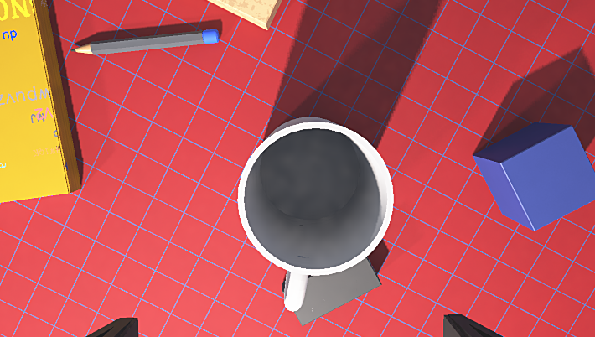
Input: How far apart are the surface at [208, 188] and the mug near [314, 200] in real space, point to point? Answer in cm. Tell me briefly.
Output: It comes to 7.7cm.
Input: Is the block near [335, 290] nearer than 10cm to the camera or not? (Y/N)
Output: N
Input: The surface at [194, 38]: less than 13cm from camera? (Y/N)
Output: N
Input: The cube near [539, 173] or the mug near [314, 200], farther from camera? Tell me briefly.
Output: The mug is deeper.
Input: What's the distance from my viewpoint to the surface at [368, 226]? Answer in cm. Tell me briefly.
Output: Close to 26.5cm.
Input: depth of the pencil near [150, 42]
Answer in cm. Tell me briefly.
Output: I'd estimate 33.0cm.
